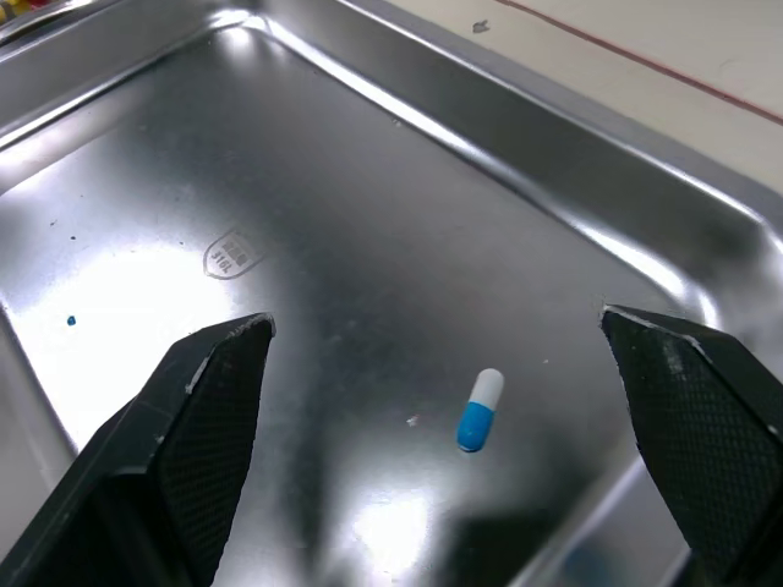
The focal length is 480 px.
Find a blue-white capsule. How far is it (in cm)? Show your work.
Position in the image: (487, 388)
Endpoints: (467, 450), (493, 370)
Span in the image = sqrt((493 - 467)^2 + (450 - 370)^2) = 84 px
True span: about 2.3 cm
Depth = focal length * true span / span in the image = 480 * 2.3 / 84 = 13.1 cm
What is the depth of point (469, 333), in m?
0.14
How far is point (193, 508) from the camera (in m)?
0.06
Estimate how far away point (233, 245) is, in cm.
16.6
